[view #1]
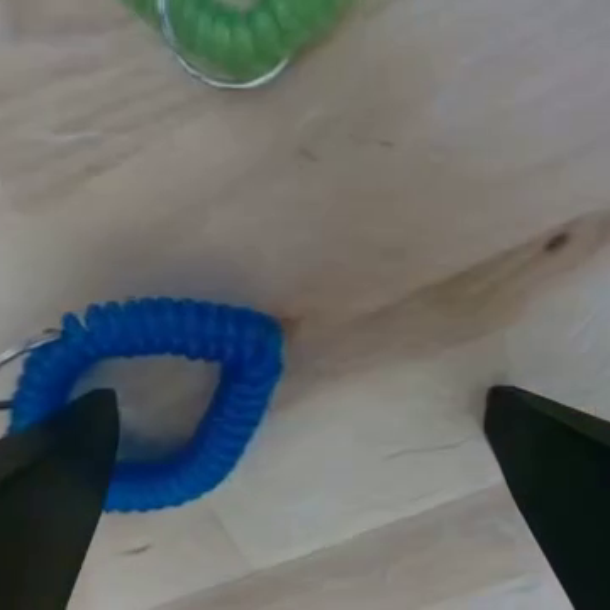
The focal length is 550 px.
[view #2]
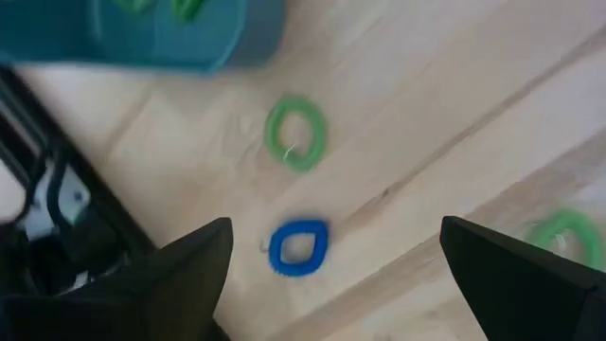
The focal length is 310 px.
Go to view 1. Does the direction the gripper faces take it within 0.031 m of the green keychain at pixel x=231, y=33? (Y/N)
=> N
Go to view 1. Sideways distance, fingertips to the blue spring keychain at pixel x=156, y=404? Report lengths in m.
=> 0.030 left
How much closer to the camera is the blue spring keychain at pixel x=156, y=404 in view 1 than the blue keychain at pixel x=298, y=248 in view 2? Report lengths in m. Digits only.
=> 0.151
